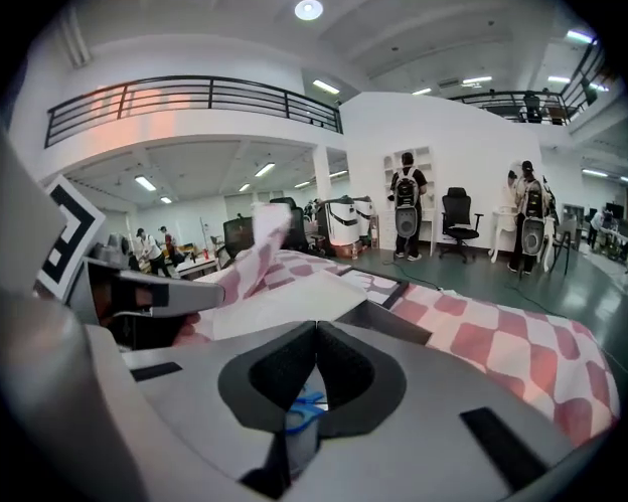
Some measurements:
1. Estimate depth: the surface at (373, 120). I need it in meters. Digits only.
2.58
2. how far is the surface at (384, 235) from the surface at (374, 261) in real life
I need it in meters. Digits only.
0.70
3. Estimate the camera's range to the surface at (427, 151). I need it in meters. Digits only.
2.07
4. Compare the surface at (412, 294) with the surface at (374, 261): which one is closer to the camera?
surface at (412, 294)
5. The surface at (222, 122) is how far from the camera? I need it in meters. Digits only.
1.75
